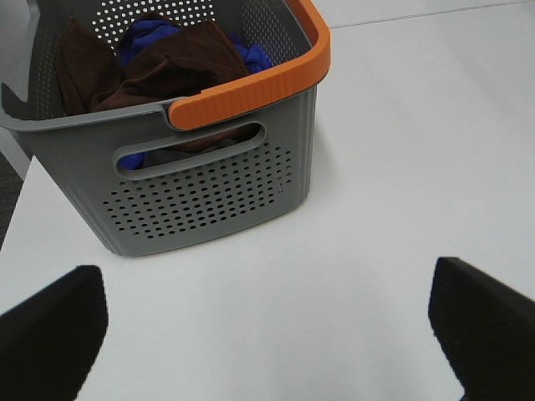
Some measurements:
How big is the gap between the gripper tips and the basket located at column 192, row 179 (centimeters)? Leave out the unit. 24.0
